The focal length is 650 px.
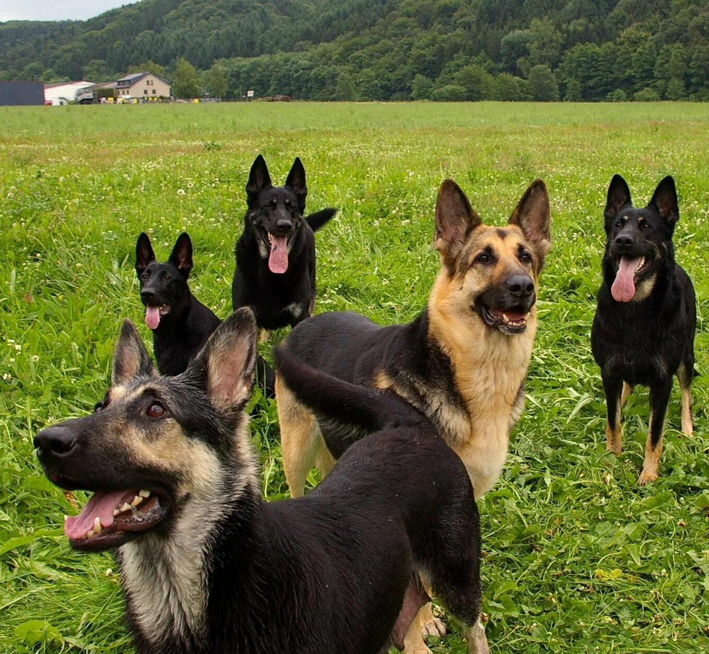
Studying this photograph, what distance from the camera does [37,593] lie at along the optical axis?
3.45m

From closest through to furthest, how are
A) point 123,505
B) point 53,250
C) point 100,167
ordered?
point 123,505 → point 53,250 → point 100,167

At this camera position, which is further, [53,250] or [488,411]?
[53,250]

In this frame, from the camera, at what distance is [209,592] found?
221 cm

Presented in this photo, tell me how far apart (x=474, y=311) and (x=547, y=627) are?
1.70 m

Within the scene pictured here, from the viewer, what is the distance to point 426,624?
345 cm

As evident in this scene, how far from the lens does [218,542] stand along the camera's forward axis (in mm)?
2227

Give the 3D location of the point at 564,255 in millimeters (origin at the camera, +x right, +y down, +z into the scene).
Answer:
(2604, -887, 8086)

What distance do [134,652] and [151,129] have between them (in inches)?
1197

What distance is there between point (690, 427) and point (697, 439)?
6.6 inches

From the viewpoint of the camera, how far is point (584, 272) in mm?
7614

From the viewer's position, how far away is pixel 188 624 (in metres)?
2.20

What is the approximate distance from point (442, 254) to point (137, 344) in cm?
204

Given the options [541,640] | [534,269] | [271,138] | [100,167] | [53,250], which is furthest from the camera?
[271,138]

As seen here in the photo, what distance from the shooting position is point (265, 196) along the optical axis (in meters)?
6.97

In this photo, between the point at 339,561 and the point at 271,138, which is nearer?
the point at 339,561

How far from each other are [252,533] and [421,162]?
42.2ft

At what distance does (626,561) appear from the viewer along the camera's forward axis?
3825mm

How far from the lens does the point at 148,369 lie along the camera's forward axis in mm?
2596

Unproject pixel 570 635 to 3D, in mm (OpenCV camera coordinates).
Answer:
(1109, 1581, 3352)

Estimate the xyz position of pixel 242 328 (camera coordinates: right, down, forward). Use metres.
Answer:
(-0.42, 0.01, 2.44)

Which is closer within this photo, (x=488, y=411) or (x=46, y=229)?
(x=488, y=411)

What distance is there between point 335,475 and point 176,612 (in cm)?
86
